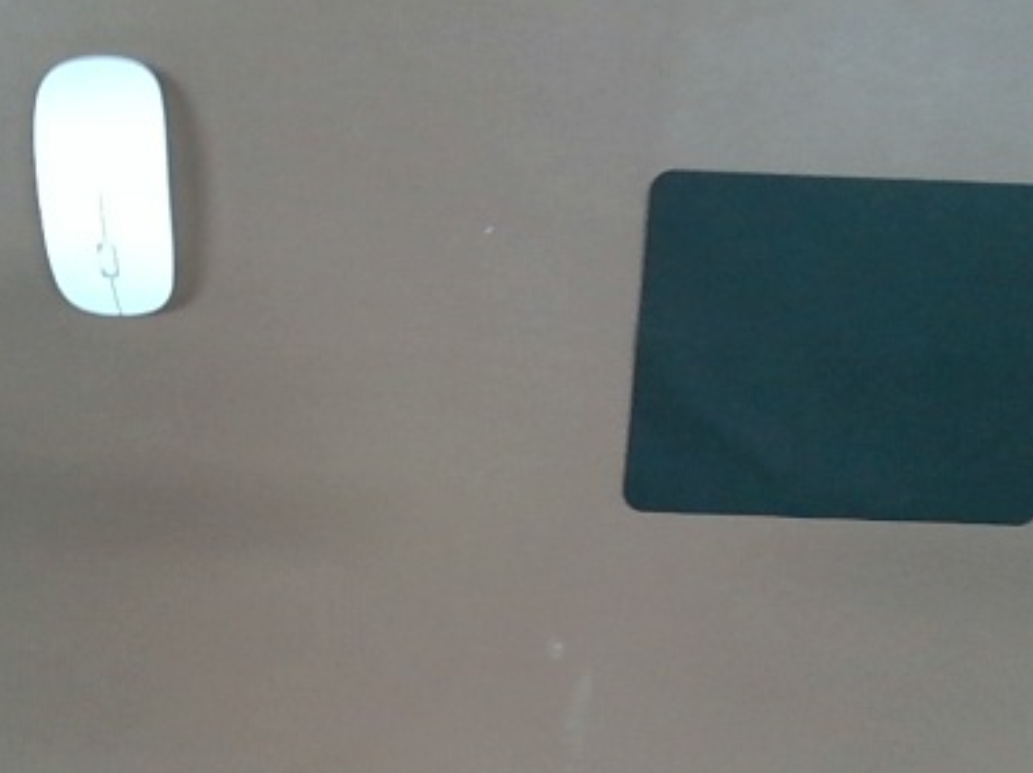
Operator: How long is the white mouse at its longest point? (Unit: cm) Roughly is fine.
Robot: 11
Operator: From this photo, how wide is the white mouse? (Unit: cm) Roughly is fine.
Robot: 6
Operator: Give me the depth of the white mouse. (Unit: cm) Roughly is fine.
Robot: 47
